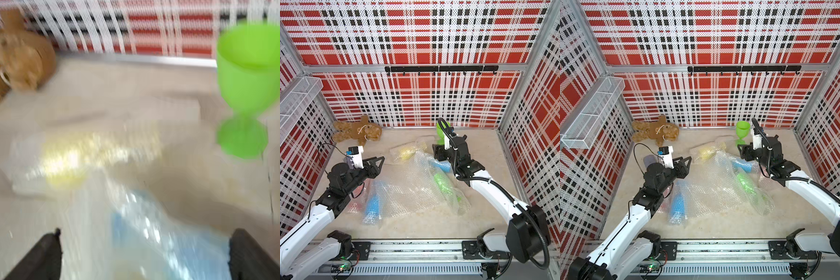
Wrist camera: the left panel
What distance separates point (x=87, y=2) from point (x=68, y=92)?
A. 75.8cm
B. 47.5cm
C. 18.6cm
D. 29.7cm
C. 18.6cm
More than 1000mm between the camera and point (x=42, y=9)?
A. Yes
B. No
B. No
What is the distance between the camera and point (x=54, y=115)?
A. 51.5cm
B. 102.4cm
A. 51.5cm
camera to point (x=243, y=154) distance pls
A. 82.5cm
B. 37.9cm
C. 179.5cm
B. 37.9cm
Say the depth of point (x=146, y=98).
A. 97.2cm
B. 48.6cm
B. 48.6cm
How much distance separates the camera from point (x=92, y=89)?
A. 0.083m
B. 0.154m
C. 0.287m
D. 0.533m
D. 0.533m
